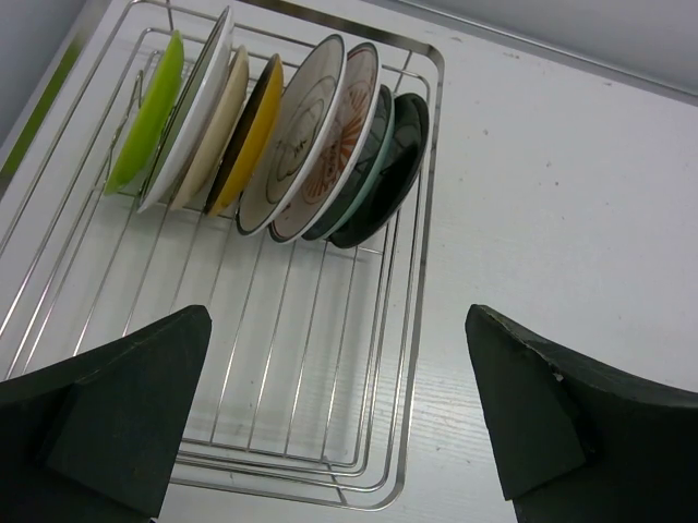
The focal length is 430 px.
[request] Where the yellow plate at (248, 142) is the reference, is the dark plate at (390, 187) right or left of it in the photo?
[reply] right
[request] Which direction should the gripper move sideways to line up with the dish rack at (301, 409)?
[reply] left
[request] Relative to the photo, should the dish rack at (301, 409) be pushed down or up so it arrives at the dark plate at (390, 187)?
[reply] up
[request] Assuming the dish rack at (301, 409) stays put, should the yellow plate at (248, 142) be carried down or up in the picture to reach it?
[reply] down
